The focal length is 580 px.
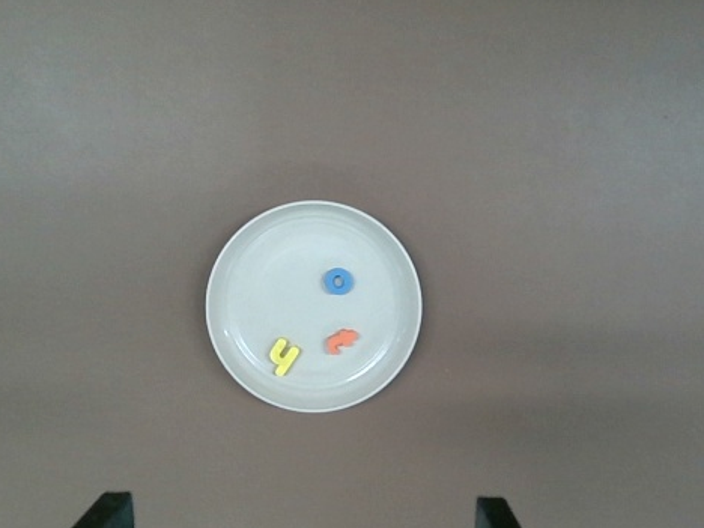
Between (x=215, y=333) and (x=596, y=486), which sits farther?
(x=596, y=486)

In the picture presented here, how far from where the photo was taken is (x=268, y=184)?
0.546 metres

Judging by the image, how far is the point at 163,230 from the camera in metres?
0.546

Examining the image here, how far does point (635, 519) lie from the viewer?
23.43 inches

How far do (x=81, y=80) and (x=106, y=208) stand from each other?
0.378 feet

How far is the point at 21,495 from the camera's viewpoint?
0.566 metres

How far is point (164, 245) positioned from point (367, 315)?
202mm

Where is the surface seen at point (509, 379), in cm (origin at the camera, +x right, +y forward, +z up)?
(15.6, 57.5, -11.6)

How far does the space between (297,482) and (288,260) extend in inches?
8.86

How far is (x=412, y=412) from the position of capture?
0.574 meters

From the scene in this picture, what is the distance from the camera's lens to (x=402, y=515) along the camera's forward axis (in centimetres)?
58.4

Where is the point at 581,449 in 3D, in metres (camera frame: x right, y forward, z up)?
(0.235, 0.585, -0.190)

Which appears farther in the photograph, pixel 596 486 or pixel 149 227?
pixel 596 486

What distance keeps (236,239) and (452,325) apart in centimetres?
22.1

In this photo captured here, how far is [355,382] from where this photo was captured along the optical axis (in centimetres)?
55.8

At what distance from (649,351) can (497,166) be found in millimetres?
242

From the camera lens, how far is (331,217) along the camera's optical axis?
21.19 inches

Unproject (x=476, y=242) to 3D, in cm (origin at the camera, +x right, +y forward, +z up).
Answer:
(11.8, 55.9, 1.9)

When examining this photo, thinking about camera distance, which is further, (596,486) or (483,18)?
(596,486)

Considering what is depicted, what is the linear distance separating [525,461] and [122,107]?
51.9 cm

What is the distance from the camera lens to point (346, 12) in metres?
0.533
